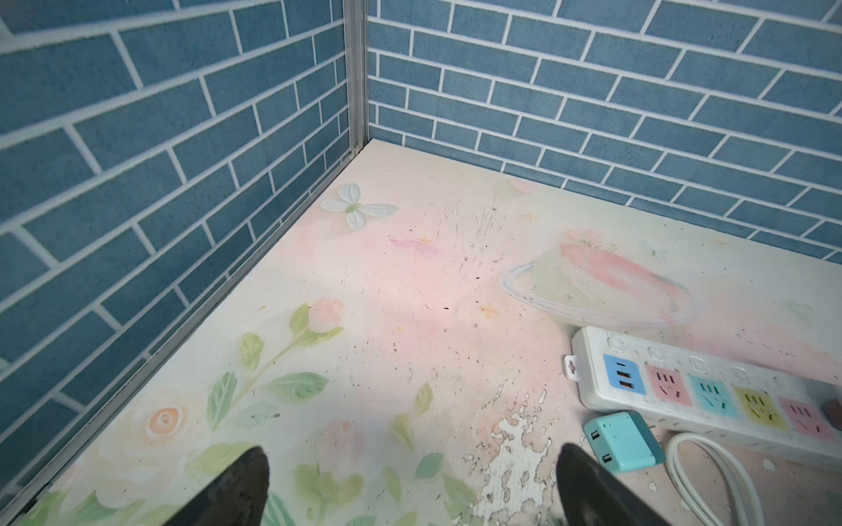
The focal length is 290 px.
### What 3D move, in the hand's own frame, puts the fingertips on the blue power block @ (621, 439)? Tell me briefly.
Go 183mm to the right, 141mm down and 108mm forward.

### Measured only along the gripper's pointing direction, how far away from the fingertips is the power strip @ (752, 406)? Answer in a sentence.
The along-axis distance from the fingertips to the power strip @ (752, 406) works out to 139mm.

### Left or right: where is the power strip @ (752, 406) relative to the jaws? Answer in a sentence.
To reach the power strip @ (752, 406), the hand has to go right.

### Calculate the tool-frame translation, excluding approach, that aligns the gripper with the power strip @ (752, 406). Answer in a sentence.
It's 329mm to the right and 139mm down in the gripper's frame.

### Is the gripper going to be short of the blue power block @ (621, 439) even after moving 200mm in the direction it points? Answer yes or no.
no

